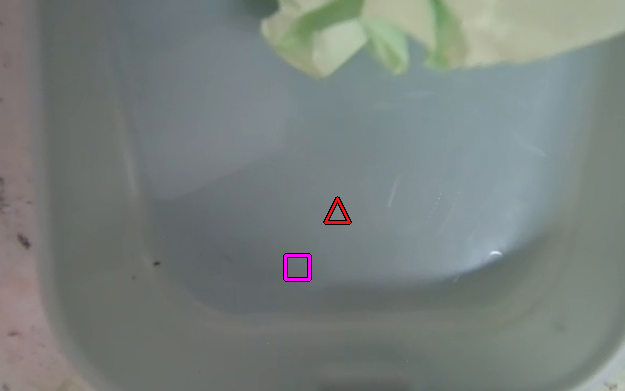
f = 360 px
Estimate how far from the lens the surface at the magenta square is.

9.6 cm.

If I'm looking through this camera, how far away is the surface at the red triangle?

9.2 cm.

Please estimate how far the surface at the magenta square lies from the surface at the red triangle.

1.8 cm.

